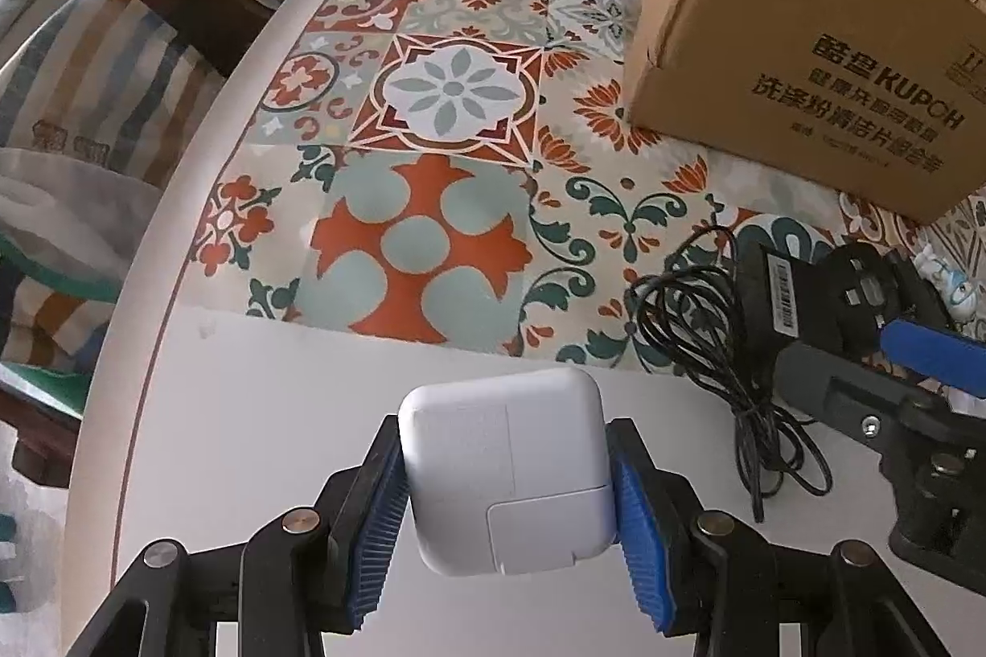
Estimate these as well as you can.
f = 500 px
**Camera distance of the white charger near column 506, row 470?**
9.8 cm

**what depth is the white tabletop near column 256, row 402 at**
17.0 cm

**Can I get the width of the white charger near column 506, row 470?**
4.3 cm

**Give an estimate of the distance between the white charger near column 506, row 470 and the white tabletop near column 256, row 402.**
12.1 cm

